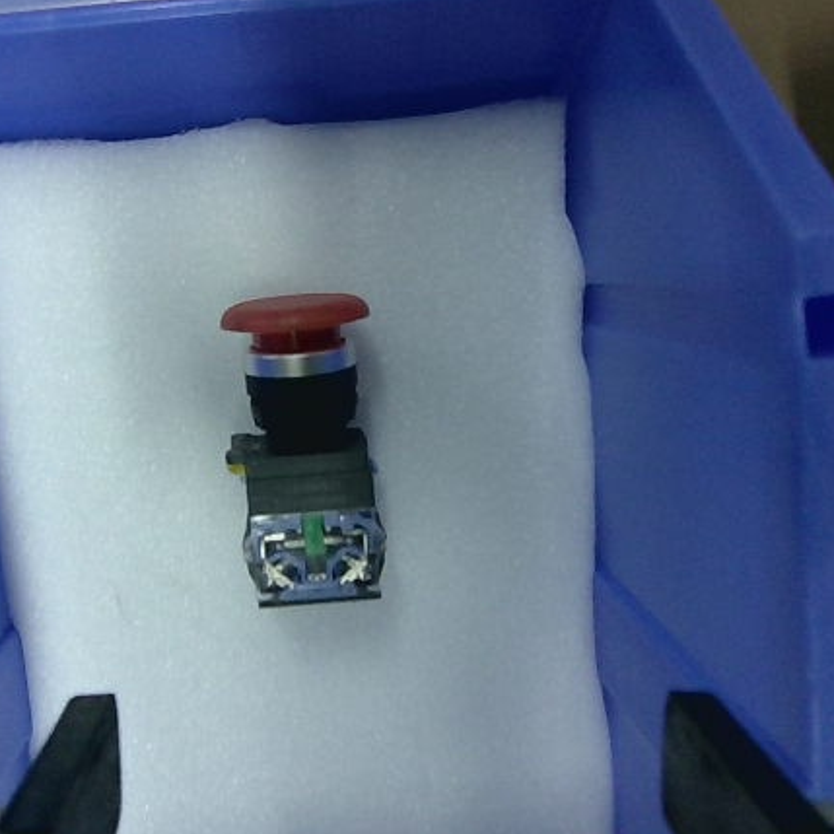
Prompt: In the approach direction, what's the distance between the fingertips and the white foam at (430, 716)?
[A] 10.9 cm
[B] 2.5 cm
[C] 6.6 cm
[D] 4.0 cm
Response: A

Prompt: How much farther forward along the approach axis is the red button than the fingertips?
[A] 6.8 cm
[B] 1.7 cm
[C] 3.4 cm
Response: A

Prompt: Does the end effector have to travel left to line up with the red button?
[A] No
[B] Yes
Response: B

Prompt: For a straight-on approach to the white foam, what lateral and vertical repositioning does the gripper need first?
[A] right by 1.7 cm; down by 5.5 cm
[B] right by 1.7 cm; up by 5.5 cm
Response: A

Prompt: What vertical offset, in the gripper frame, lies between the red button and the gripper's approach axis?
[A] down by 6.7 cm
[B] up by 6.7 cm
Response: B

